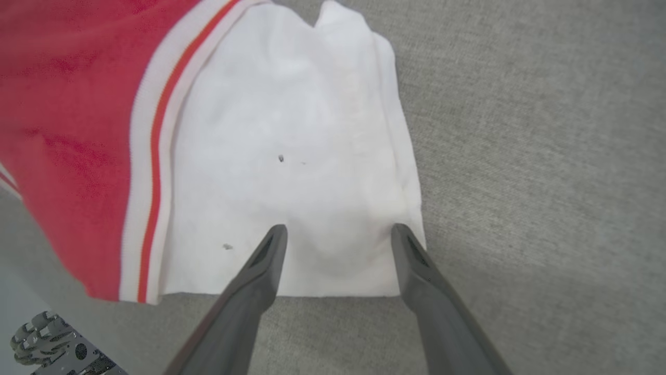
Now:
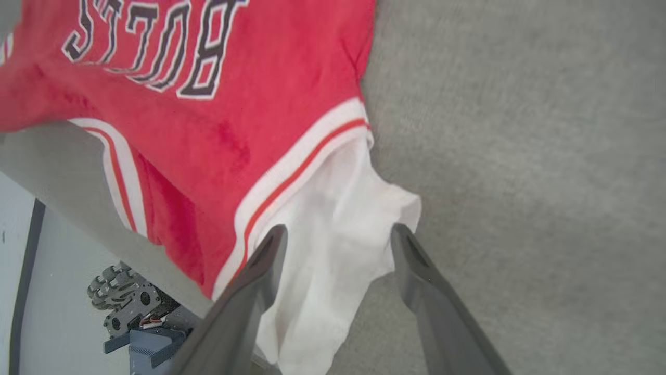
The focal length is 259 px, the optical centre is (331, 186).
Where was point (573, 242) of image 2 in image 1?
[569, 279]
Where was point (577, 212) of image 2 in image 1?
[570, 245]
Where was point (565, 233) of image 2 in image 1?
[561, 268]
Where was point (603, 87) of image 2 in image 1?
[582, 115]
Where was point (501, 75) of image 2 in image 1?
[481, 101]
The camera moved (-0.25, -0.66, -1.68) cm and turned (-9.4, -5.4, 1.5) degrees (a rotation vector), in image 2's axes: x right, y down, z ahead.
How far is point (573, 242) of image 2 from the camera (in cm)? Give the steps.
In image 1: (569, 279)
Lens distortion: too large to triangulate
Depth: about 11.1 cm
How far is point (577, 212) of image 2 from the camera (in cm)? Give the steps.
In image 1: (570, 245)
Lens distortion: too large to triangulate
Depth: about 11.0 cm
